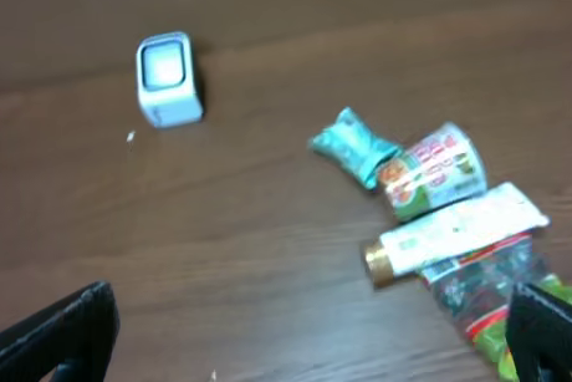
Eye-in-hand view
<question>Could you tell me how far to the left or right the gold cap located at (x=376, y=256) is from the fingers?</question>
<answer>Right by 0.074 m</answer>
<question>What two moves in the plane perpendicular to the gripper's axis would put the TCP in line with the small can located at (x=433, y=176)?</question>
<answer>Right by 0.138 m, down by 0.140 m</answer>
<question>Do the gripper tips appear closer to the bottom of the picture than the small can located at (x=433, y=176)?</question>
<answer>Yes</answer>
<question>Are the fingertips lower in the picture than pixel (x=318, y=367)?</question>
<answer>No</answer>
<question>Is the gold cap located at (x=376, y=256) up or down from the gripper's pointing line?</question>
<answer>Down</answer>
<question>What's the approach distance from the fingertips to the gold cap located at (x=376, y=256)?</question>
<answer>~0.301 m</answer>
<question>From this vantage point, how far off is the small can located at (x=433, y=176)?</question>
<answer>~0.460 m</answer>
